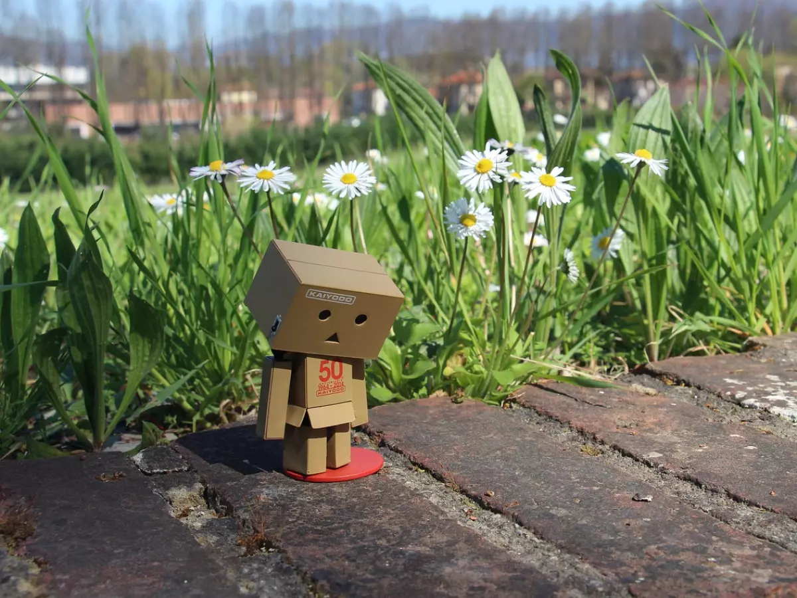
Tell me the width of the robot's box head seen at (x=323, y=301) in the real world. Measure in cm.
Close to 5 centimeters.

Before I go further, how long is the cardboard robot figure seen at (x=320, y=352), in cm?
Roughly 8 centimeters at its longest.

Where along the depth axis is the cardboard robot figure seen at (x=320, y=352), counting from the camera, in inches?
Approximately 17 inches.

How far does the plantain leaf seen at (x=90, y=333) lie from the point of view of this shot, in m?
Approximately 0.49 meters.

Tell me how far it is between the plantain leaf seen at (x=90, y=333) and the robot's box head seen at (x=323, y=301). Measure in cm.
Approximately 11 centimeters.

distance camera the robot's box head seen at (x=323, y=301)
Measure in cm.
Approximately 43 centimeters.

